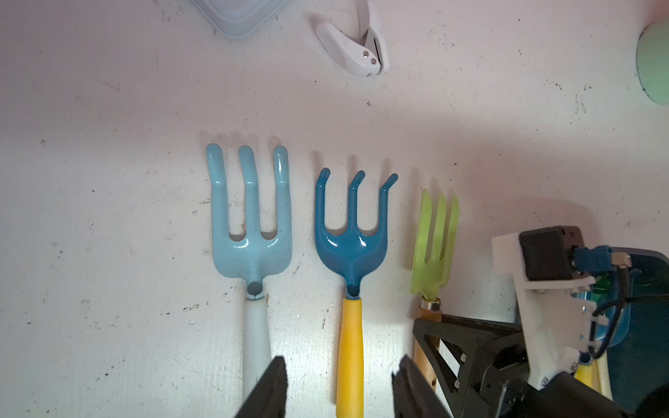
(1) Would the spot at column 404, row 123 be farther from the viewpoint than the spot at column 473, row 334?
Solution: Yes
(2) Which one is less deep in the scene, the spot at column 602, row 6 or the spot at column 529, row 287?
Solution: The spot at column 529, row 287
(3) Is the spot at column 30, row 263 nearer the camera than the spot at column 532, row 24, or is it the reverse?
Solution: The spot at column 30, row 263
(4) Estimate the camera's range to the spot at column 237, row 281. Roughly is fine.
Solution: 9in
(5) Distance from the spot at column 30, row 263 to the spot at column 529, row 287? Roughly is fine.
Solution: 14in
